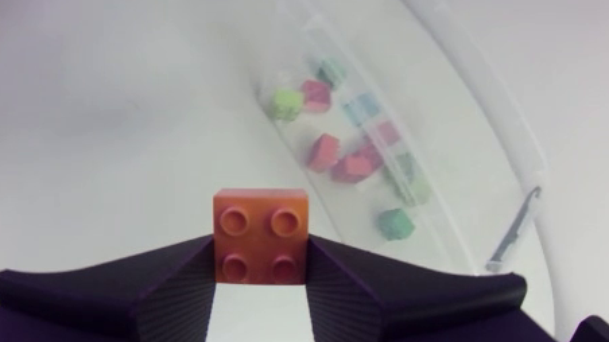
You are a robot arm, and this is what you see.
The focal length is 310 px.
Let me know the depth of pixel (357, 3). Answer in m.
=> 0.300 metres
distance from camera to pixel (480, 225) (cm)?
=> 26.6 centimetres
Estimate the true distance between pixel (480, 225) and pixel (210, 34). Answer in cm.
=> 38.9 centimetres
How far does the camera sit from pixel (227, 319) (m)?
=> 0.261 metres
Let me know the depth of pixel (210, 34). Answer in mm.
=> 360 millimetres
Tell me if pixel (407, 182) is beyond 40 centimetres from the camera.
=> no
